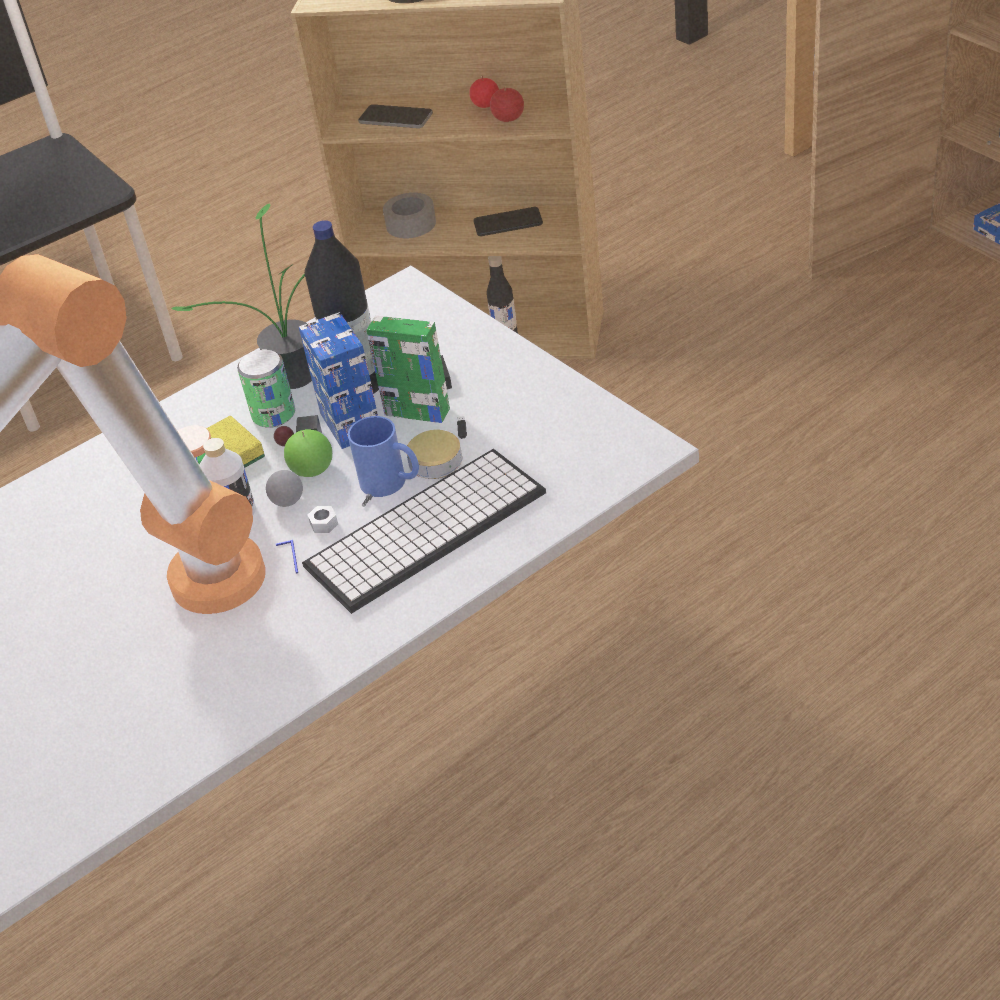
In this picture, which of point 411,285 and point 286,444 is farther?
point 411,285

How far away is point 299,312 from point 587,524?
1.734 m

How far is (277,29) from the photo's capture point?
4.983 m

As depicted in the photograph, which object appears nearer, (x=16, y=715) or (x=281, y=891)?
(x=16, y=715)

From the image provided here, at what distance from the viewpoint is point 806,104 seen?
13.019 ft

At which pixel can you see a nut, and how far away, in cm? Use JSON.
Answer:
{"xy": [320, 523], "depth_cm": 227.1}

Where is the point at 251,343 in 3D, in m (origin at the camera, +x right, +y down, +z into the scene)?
(-0.607, -0.382, 3.701)

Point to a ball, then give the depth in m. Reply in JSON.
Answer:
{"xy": [282, 435], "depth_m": 2.423}

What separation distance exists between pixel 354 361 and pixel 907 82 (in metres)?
1.734

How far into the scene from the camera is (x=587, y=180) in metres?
3.311

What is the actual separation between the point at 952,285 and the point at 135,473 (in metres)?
2.233

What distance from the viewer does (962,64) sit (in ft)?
11.386

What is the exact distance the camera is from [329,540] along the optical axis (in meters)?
2.272

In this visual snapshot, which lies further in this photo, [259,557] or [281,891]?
[281,891]

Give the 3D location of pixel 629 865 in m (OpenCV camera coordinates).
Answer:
(0.214, 0.603, 2.498)

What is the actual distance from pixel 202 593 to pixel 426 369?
0.503m

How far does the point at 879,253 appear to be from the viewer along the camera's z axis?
368.0 cm

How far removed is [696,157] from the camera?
4.100m

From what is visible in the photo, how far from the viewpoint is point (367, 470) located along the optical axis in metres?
2.296
